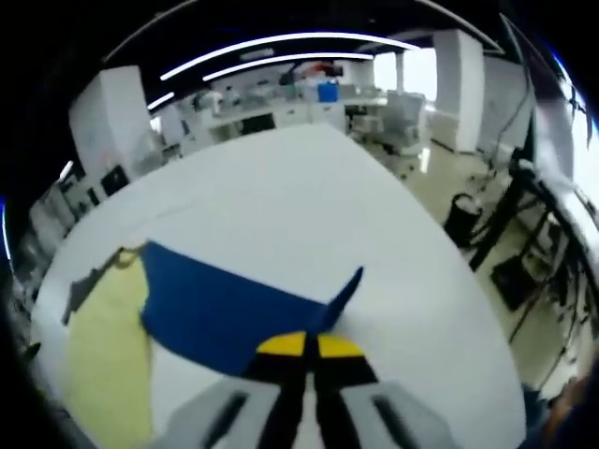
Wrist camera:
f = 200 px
How far does the camera sit from pixel x=219, y=218?
=> Maybe 13.4 inches.
What's the depth of the blue sleeve at x=220, y=309 in this frame?
=> It's 7.9 inches away.
How far apart are pixel x=435, y=331 and the blue sleeve at x=220, y=309 in real space, point to point?
=> It's about 9.3 inches.
Is pixel x=401, y=300 nearer to the camera than pixel x=286, y=276, or the other way round?
=> Pixel x=401, y=300, it seems.
Give me the depth of pixel x=296, y=168.
=> Looks like 17.6 inches.
